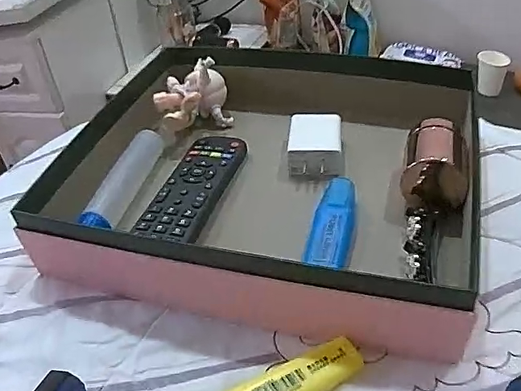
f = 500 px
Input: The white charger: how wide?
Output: 3.9 cm
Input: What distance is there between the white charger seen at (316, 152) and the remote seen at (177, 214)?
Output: 10.7 cm
